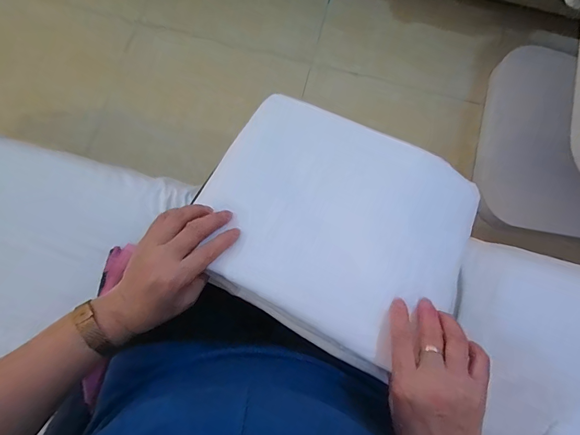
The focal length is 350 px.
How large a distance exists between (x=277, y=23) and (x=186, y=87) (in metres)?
0.385

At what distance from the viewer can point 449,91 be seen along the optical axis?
116.0 centimetres

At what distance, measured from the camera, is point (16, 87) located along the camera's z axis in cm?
116.4

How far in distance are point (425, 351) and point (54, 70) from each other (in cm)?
149.3

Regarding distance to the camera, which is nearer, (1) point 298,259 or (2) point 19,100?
(1) point 298,259

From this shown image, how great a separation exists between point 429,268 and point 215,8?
1.161 metres

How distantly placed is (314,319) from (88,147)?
1053 mm

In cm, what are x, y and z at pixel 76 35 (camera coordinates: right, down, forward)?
(-80.0, -68.1, 130.1)

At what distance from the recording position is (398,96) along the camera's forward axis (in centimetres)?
118.8

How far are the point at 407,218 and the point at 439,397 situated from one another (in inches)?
8.19

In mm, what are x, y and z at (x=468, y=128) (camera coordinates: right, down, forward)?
(578, -286, 1120)

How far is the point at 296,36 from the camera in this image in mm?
1189

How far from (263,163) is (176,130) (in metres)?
0.883

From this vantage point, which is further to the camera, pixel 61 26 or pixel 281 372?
pixel 61 26

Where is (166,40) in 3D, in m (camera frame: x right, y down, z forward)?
(-0.417, -0.597, 1.171)

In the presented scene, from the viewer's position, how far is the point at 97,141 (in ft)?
3.667

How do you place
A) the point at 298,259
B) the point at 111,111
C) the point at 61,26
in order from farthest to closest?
the point at 61,26
the point at 111,111
the point at 298,259

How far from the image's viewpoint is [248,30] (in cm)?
119.6

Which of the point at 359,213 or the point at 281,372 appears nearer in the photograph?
the point at 281,372

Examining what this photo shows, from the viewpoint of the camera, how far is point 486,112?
3.703 ft

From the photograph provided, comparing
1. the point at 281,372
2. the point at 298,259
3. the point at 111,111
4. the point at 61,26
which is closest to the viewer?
the point at 281,372

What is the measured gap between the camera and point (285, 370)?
0.350m

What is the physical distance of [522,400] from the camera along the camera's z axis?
0.462 m
